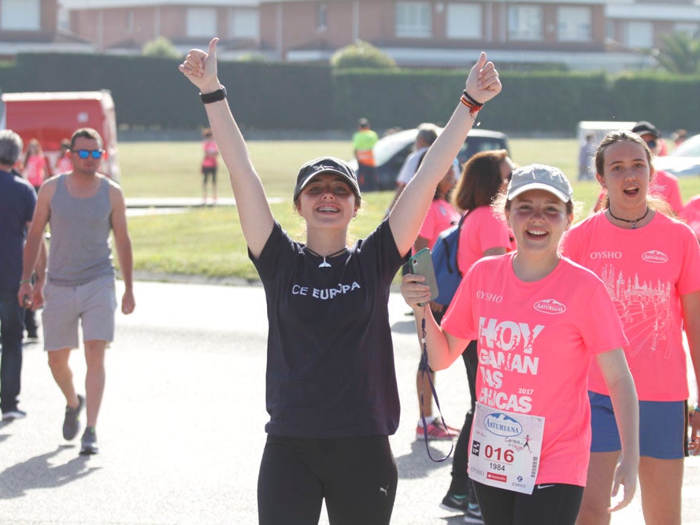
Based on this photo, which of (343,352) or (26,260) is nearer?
(343,352)

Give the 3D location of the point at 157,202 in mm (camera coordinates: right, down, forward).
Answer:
(-4661, -1452, 44273)

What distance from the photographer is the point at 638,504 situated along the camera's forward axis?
10151 mm

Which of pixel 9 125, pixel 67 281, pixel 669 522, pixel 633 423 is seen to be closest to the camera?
pixel 633 423

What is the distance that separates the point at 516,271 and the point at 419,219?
38cm

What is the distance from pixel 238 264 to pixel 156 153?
5434cm

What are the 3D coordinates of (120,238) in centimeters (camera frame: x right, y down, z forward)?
(-150, -16, 1188)

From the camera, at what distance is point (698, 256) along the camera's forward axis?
7295 mm

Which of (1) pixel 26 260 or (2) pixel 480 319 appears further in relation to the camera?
(1) pixel 26 260

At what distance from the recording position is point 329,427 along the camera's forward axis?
595 centimetres

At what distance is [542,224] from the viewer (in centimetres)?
616

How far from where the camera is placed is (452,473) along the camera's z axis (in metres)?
9.70

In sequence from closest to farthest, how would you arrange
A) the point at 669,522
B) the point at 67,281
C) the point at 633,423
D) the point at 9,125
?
the point at 633,423 < the point at 669,522 < the point at 67,281 < the point at 9,125

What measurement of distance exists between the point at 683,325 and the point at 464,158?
1167 inches

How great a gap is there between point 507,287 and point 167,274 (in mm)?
19669

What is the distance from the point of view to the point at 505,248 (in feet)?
32.6

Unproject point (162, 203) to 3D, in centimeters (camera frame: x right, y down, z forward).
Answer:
(-451, -142, 4396)

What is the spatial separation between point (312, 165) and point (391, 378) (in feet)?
2.56

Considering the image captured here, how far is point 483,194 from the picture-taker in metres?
10.1

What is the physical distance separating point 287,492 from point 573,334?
1071 millimetres

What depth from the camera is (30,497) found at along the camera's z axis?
33.1 ft

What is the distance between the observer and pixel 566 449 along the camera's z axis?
234 inches

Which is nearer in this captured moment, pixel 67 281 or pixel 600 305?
pixel 600 305
